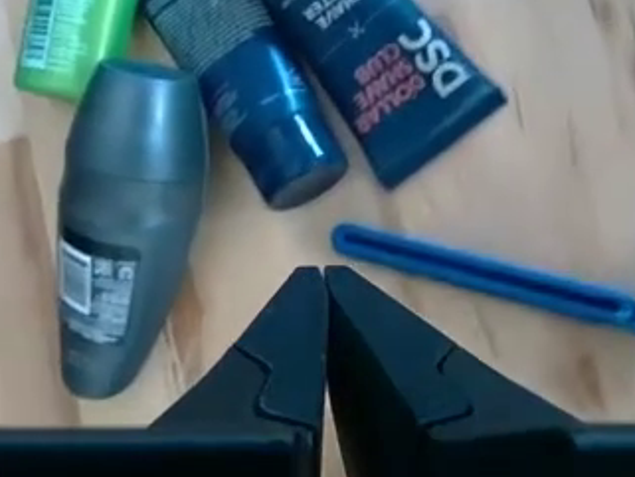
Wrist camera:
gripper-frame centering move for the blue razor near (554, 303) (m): right by 0.07, down by 0.04
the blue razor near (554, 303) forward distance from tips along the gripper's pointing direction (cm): 6
